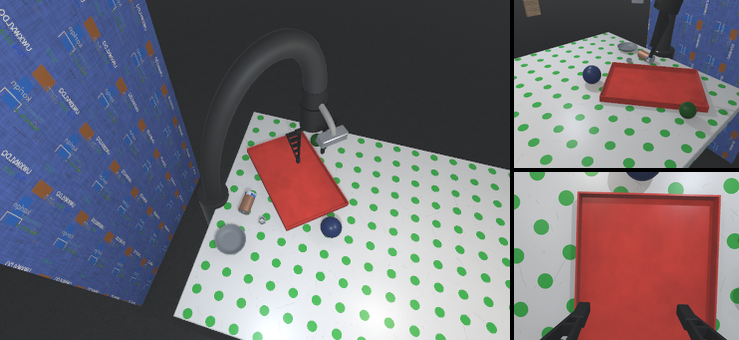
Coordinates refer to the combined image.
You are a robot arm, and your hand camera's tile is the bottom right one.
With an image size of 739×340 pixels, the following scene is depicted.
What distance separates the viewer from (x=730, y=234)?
246 millimetres

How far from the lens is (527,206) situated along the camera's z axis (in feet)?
0.82

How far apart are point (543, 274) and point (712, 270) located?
0.25 metres

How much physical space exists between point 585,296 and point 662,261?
126 millimetres

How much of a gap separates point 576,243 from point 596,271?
50mm

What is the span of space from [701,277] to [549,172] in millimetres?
277

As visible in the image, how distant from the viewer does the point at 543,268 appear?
251 millimetres

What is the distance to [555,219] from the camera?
24.9cm

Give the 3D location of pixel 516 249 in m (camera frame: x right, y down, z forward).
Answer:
(-0.168, -0.009, 0.251)

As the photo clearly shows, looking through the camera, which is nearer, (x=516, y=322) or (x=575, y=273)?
(x=575, y=273)

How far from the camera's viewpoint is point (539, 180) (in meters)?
0.25

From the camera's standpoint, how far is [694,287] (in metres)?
0.24

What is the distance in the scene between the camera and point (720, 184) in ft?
0.80

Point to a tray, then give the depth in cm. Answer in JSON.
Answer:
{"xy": [646, 263], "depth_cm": 24.5}

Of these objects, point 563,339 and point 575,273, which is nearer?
point 575,273

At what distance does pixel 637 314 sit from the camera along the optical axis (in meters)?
0.25

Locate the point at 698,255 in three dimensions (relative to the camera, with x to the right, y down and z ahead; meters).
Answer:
(0.106, -0.001, 0.244)
